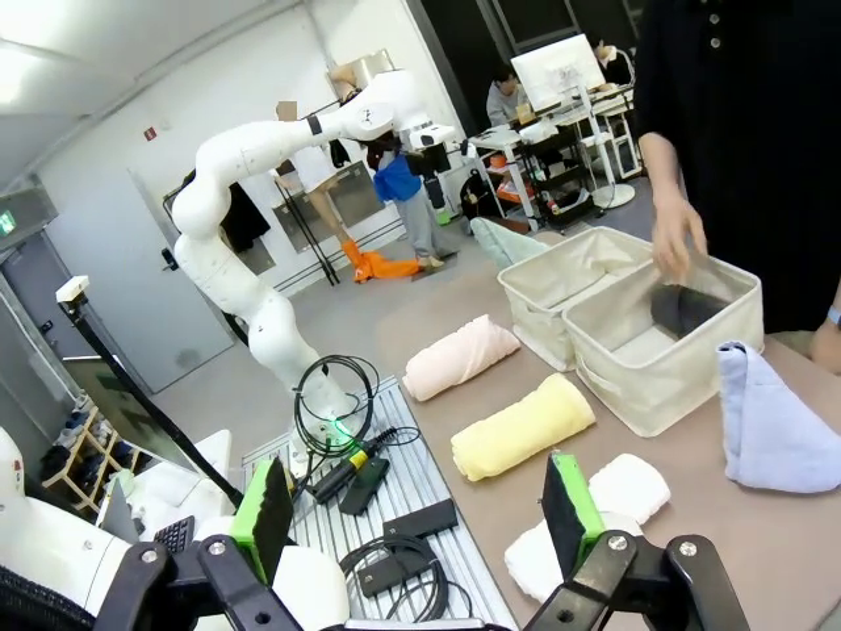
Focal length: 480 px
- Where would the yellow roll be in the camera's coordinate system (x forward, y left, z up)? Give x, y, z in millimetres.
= (693, -203, -129)
